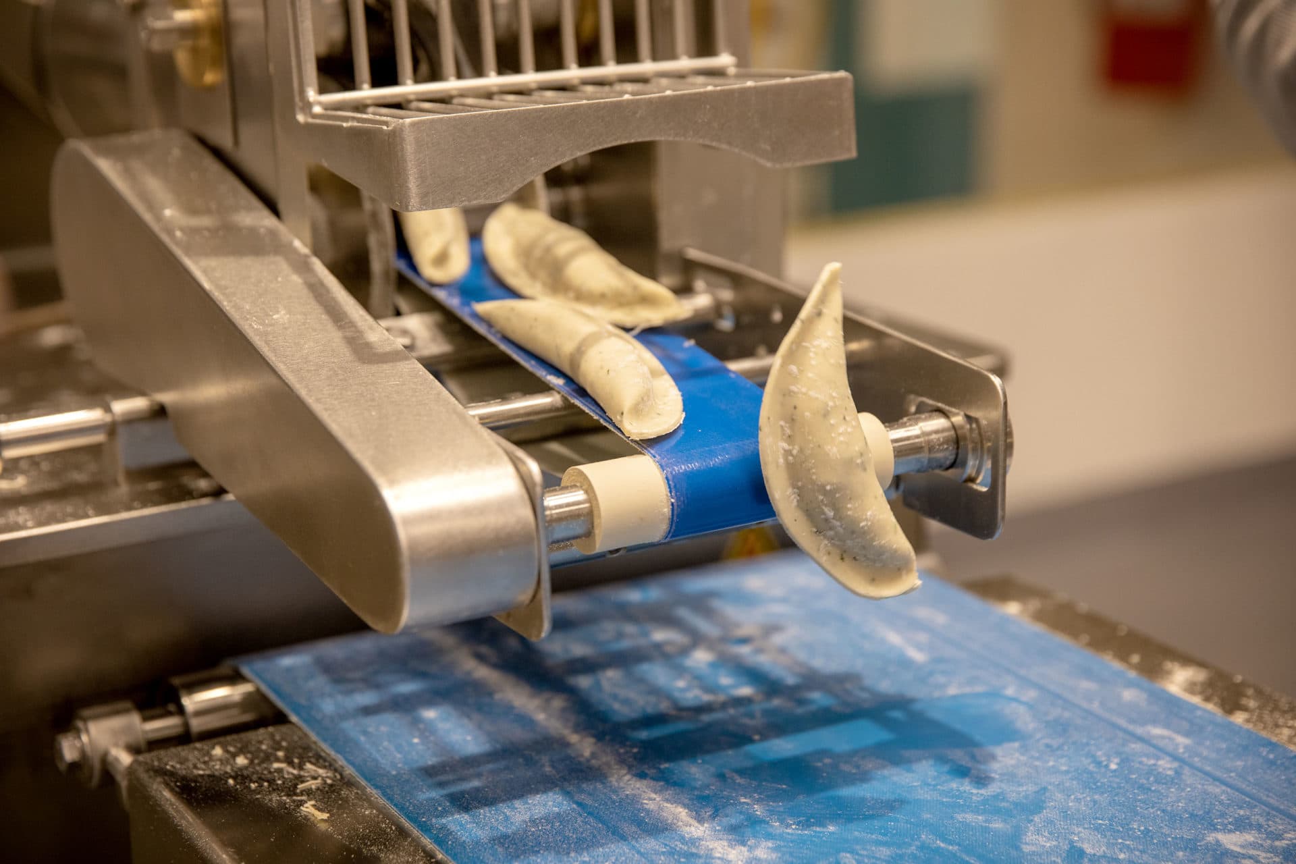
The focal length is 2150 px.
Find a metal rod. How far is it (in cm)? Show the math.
Pixel: (905, 439)
Endpoints: (547, 517), (956, 435)
Apparent size = √((956 − 547)² + (517 − 435)²) = 417 px
Real size ≈ 13.9 cm
Distance from the camera = focal length × real size ÷ apparent size = 2150 × 13.9 ÷ 417 = 71.7 cm
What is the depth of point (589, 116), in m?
0.717
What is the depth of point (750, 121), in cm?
74.8
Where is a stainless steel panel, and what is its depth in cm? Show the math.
Pixel: (287, 383)
Endpoints: (61, 150), (504, 609)
Apparent size = √((504 − 61)² + (609 − 150)²) = 638 px
Real size ≈ 21.1 cm
Distance from the camera = focal length × real size ÷ apparent size = 2150 × 21.1 ÷ 638 = 71.1 cm
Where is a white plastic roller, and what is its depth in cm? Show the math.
Pixel: (648, 494)
Endpoints: (591, 509), (889, 447)
Apparent size = √((889 − 591)² + (509 − 447)²) = 304 px
Real size ≈ 9.5 cm
Distance from the camera = focal length × real size ÷ apparent size = 2150 × 9.5 ÷ 304 = 67.2 cm
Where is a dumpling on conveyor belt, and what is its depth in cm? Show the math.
Pixel: (827, 456)
Endpoints: (825, 267), (860, 593)
Apparent size = √((860 − 825)² + (593 − 267)²) = 328 px
Real size ≈ 10.5 cm
Distance from the camera = focal length × real size ÷ apparent size = 2150 × 10.5 ÷ 328 = 68.8 cm
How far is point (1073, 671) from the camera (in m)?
0.813
